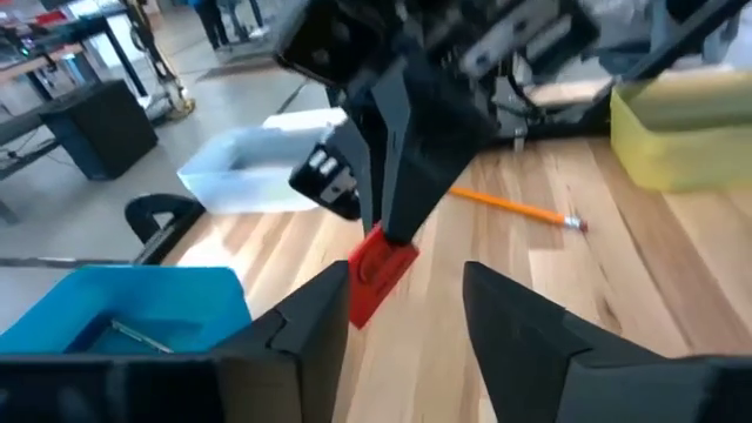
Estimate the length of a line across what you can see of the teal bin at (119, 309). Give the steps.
Actual size ≈ 19.2 cm
Edges: (28, 310), (248, 310)
Size in pixels = 248 - 28 = 220 px
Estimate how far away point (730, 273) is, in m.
0.29
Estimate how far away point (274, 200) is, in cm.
48.0
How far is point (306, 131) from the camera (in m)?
0.54
